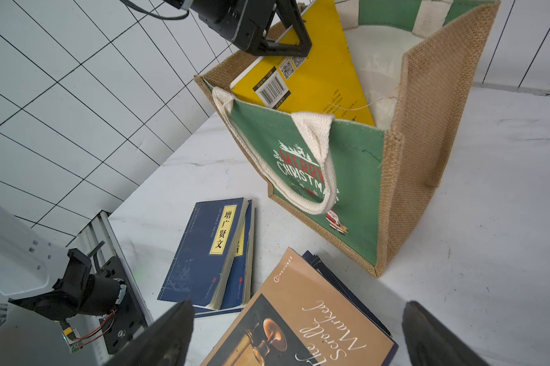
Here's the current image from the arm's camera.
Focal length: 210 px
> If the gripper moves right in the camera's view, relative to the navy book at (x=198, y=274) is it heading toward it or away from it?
away from it
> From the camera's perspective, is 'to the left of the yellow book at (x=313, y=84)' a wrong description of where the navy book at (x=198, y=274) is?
no
